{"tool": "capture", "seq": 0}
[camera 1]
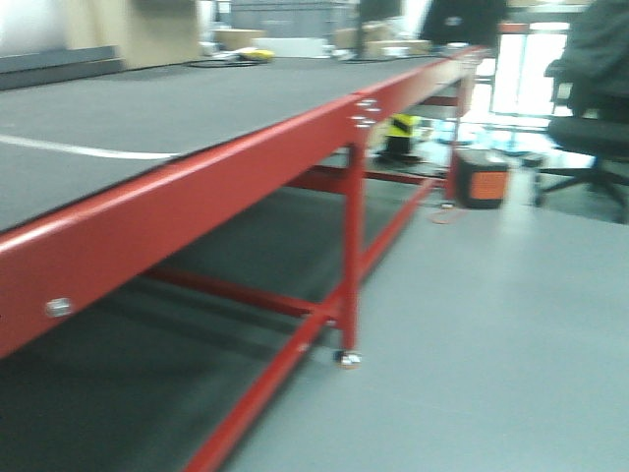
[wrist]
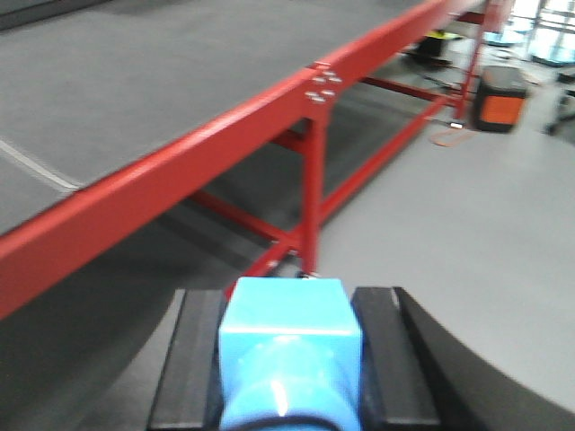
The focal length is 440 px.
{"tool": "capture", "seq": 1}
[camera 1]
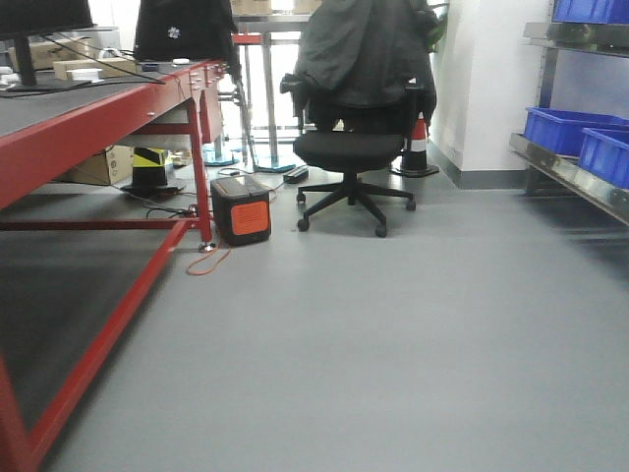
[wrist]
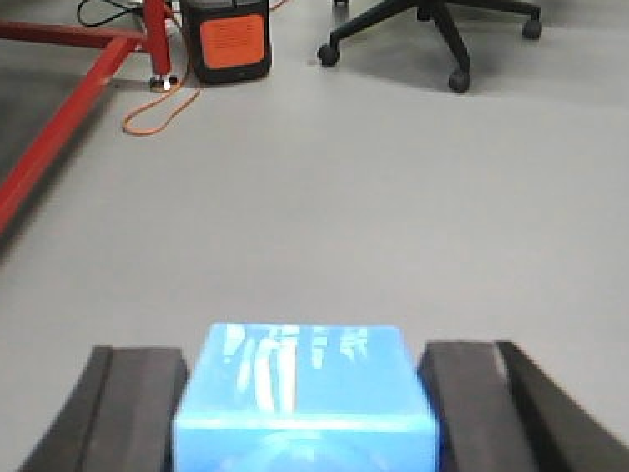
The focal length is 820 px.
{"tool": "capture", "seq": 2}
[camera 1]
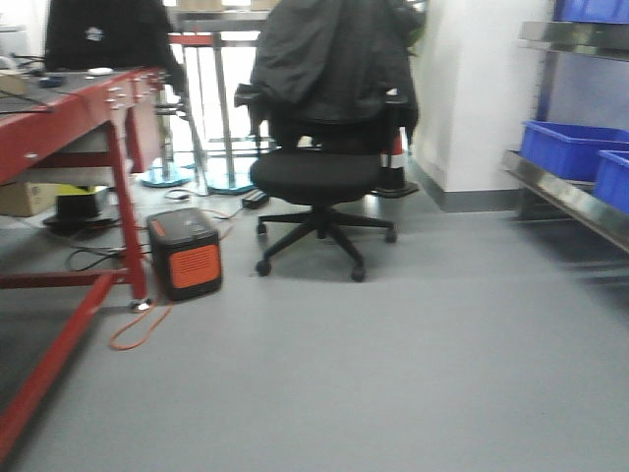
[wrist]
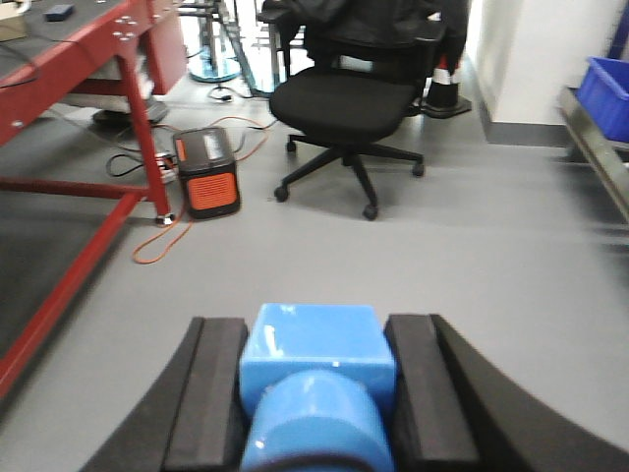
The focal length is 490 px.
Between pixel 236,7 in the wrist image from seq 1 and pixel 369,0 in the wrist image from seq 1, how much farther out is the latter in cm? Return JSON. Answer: {"estimate_cm": 50.5}
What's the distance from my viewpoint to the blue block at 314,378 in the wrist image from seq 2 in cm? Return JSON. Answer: {"estimate_cm": 9.1}
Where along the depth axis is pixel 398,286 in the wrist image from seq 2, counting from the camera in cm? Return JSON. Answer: {"estimate_cm": 161.2}
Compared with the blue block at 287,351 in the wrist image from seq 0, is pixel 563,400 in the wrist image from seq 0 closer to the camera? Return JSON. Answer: {"estimate": false}
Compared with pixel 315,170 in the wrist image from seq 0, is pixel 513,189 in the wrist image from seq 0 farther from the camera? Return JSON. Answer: {"estimate": true}
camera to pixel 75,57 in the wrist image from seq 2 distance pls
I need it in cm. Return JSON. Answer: {"estimate_cm": 123.3}
